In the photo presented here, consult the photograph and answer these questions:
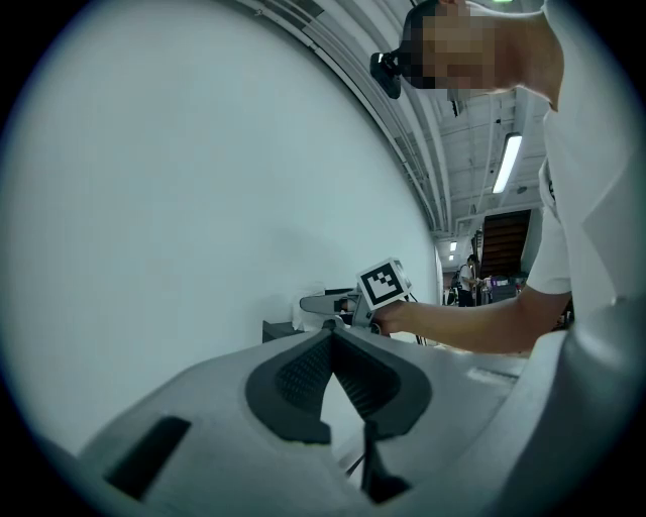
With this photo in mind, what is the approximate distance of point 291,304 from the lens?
363mm

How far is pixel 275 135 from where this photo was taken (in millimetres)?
362

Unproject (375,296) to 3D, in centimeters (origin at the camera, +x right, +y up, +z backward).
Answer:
(8.1, -6.1, -23.1)

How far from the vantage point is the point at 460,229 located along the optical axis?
321.6 centimetres

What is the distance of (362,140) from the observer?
0.852 meters

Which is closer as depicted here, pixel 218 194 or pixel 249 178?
pixel 218 194

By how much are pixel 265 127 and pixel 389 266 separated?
1.579ft

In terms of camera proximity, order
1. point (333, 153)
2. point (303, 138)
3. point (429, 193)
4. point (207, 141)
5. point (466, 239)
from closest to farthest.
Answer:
1. point (207, 141)
2. point (303, 138)
3. point (333, 153)
4. point (429, 193)
5. point (466, 239)

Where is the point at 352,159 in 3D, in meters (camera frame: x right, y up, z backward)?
(0.143, 0.512, -0.700)

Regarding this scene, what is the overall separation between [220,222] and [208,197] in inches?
2.21

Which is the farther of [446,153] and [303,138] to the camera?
[446,153]

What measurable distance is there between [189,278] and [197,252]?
47 millimetres

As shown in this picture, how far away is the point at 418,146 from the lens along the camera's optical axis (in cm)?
133.9

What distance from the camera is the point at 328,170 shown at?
53.2 centimetres

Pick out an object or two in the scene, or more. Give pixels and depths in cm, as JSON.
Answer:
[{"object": "holder", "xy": [276, 329], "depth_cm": 28.7}]

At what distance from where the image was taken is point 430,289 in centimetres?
244.3

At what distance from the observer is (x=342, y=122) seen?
2.236ft

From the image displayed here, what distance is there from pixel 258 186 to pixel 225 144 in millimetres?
127
